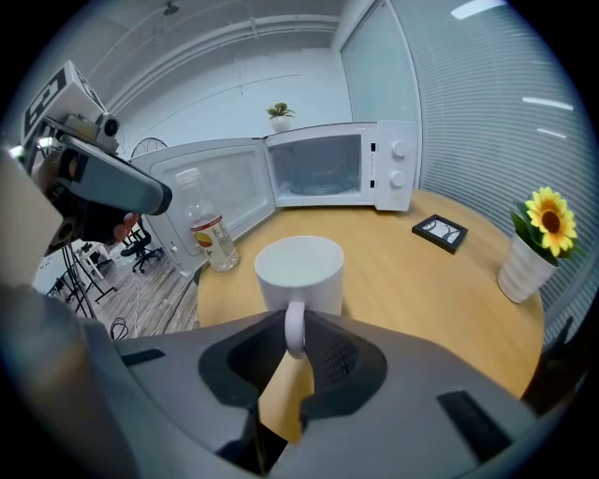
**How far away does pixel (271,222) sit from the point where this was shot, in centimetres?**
Depth: 44.5 cm.

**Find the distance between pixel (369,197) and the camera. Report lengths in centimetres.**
It's roughly 39.4 cm from the lens.

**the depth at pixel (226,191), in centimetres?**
Looks like 31.5 cm.

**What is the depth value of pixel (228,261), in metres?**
Approximately 0.268 m.

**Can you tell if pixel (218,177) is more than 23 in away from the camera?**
No.

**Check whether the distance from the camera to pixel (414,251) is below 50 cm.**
Yes.

